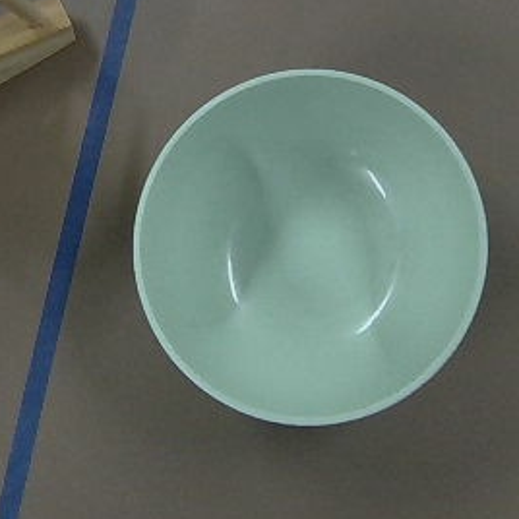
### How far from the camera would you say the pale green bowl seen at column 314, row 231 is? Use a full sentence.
The distance from the camera to the pale green bowl seen at column 314, row 231 is 38.8 cm.

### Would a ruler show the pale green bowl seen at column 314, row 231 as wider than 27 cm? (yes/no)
no

